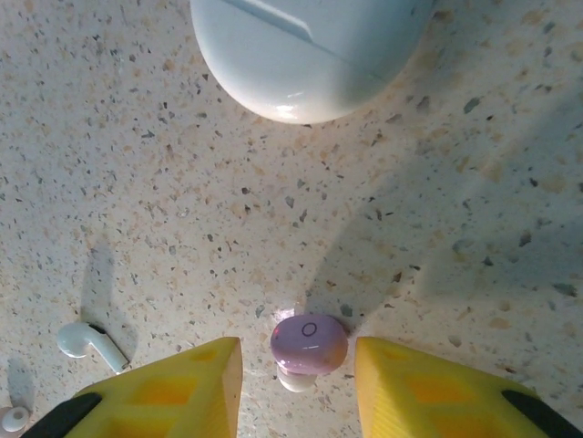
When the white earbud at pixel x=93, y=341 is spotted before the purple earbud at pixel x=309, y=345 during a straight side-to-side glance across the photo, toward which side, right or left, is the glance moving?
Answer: right
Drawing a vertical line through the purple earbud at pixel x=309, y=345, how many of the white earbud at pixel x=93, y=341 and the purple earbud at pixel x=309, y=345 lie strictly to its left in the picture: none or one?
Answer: one
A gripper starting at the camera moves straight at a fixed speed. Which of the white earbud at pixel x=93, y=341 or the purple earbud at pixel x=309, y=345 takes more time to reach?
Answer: the white earbud
